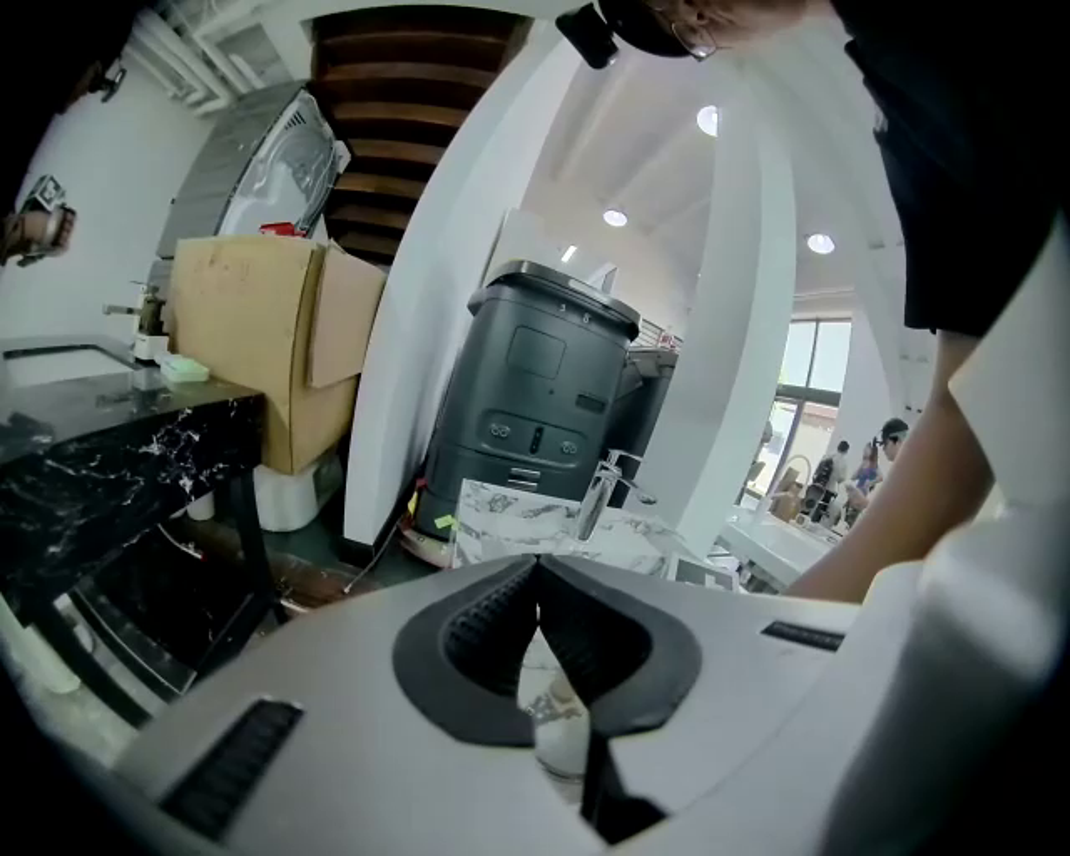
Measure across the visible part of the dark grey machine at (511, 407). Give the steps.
Actual size ≈ 52.1 cm
Edges: (448, 388), (603, 435)
Apparent size = √((603 - 448)² + (435 - 388)²) = 162 px
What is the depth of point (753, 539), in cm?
58.2
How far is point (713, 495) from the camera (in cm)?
57.4
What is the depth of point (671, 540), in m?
0.455
